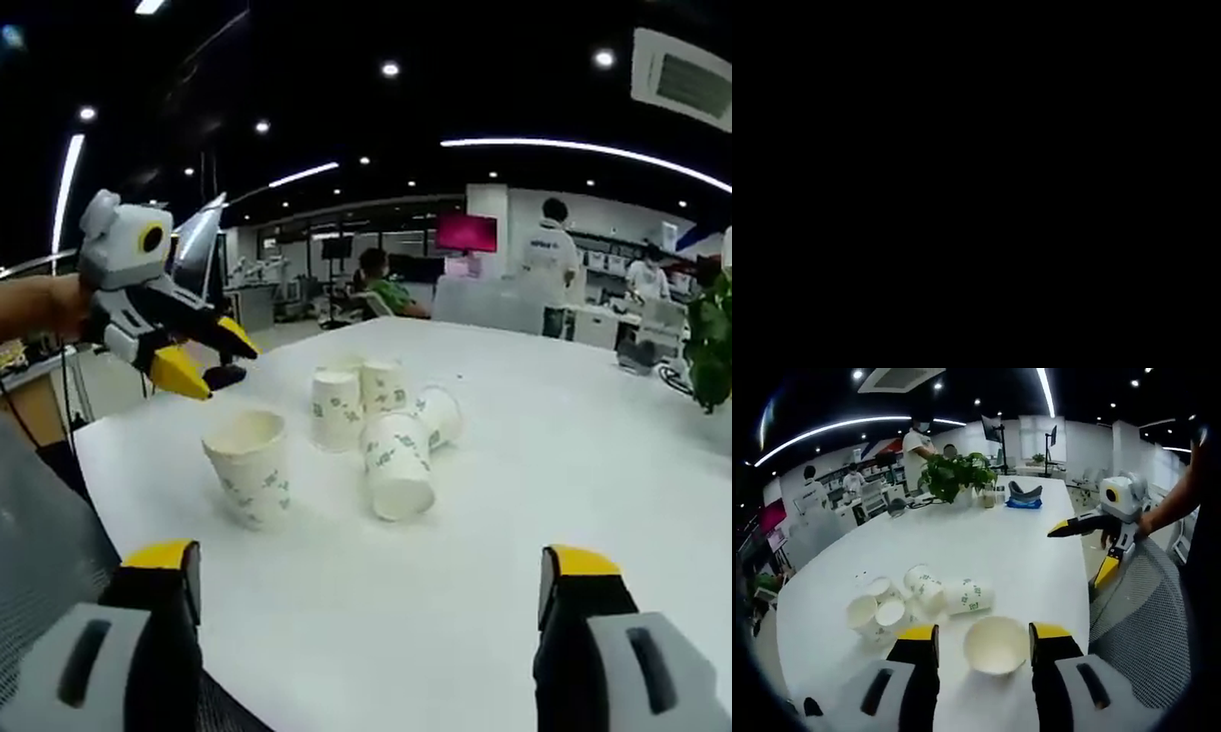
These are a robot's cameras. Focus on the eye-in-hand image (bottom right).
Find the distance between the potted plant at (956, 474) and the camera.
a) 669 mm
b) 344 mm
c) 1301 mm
a
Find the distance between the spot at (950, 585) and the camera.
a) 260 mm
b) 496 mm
a
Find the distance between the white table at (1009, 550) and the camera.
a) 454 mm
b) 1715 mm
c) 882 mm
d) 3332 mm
a
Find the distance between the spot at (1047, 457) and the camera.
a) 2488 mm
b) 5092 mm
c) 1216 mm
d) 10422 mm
a
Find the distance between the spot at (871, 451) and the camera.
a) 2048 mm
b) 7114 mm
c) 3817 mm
c
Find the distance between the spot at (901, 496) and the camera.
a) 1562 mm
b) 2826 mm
b
